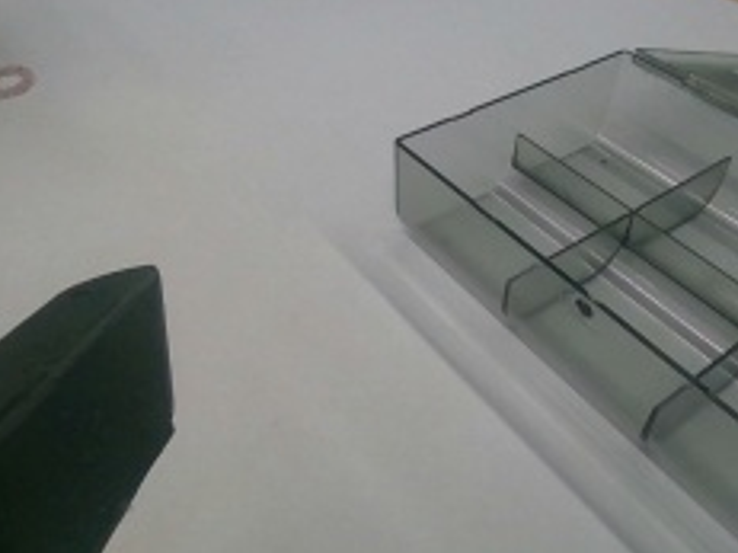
Which object has the greater depth, pixel (410, 337) or pixel (27, 212)? Answer: pixel (27, 212)
What distance separates the box at (691, 286) from the camera? Roughly is fine. Answer: 247 mm
Figure out the depth difference between pixel (247, 36) and the closer pixel (343, 426)
Roughly is fine. Answer: 180 mm
